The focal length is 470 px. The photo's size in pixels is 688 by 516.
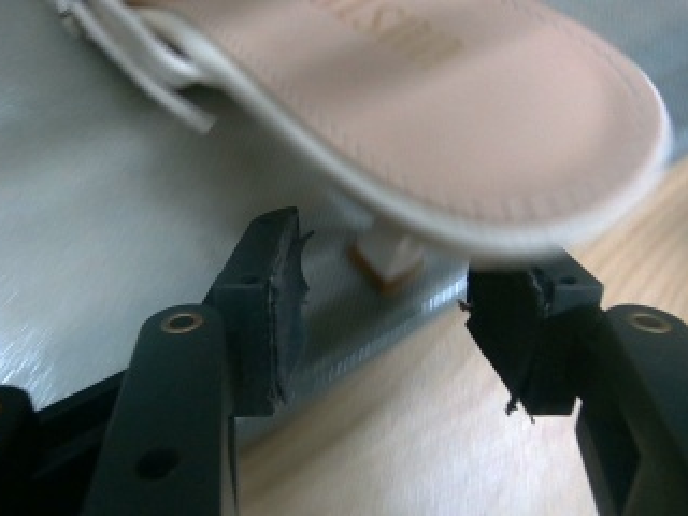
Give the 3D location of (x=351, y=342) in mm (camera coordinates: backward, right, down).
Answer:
(-122, 2, 22)

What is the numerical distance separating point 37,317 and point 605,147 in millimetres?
123

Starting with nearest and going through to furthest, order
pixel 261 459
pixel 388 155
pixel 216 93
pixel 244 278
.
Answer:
pixel 388 155 → pixel 244 278 → pixel 261 459 → pixel 216 93

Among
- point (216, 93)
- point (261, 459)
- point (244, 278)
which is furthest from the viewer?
point (216, 93)

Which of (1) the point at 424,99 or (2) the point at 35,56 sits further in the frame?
(2) the point at 35,56

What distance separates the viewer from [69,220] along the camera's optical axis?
0.120 metres

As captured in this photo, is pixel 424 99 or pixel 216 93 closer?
pixel 424 99

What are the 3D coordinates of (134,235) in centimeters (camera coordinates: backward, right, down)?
(-12.2, -5.4, -0.6)

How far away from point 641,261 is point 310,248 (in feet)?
0.347

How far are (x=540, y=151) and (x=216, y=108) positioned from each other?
102mm

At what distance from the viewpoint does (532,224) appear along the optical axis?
0.051m

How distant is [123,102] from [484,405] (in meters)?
0.130

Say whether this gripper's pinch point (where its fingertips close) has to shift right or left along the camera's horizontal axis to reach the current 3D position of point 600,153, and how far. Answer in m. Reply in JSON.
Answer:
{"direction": "right", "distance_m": 0.026}

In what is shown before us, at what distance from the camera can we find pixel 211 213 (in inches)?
4.98

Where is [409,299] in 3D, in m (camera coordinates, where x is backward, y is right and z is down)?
(-0.128, 0.018, 0.012)

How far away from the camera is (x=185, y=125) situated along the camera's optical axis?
0.133 meters

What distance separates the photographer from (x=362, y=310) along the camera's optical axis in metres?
0.125

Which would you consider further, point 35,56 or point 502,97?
point 35,56

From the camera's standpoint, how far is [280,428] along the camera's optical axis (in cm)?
11.6

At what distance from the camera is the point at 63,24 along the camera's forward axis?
0.445 ft

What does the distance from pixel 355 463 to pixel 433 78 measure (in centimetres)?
9.2

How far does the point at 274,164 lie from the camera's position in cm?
13.3

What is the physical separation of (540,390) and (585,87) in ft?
0.162

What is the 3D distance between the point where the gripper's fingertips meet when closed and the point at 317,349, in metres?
0.034

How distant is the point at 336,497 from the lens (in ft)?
0.371

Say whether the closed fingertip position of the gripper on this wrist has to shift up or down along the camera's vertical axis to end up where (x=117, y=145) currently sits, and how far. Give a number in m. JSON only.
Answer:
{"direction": "up", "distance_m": 0.026}

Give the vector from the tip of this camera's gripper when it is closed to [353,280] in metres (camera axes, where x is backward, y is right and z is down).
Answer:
(-0.020, -0.005, 0.011)
